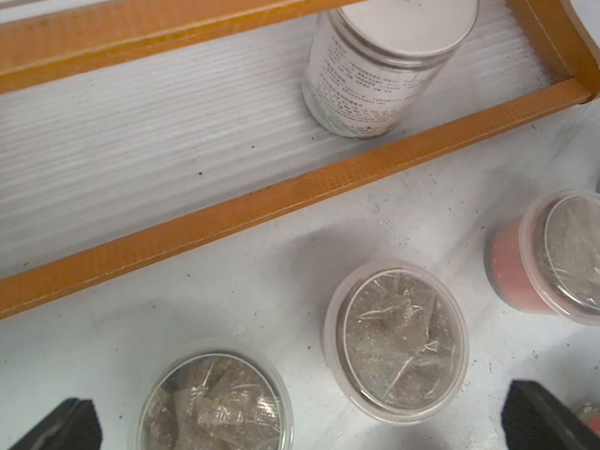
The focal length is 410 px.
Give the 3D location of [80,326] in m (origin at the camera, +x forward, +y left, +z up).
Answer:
(0.252, 0.137, -0.058)

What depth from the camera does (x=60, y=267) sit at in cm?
24.1

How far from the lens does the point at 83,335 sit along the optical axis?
25.1 cm

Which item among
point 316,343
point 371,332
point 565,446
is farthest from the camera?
point 316,343

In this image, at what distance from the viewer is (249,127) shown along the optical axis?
0.979 feet

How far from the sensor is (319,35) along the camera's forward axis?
233 millimetres

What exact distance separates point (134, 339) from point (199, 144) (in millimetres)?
129

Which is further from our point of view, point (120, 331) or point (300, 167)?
point (300, 167)

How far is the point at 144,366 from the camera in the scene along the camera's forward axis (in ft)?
0.839

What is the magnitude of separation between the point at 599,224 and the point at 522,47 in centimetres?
17.7

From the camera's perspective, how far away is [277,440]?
211 mm

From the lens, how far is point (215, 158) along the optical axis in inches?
11.36

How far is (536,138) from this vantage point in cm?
35.0

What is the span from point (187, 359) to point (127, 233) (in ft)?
0.328

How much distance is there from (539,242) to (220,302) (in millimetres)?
202

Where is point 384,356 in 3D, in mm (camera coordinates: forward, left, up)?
(228, -44, -64)

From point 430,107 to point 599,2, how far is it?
0.744ft

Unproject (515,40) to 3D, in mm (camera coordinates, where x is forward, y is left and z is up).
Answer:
(366, -193, 157)

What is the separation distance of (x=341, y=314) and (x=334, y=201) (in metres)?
0.097

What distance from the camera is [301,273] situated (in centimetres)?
28.7

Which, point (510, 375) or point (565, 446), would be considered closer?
point (565, 446)

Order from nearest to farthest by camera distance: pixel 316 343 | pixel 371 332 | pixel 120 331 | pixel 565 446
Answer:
1. pixel 565 446
2. pixel 371 332
3. pixel 120 331
4. pixel 316 343
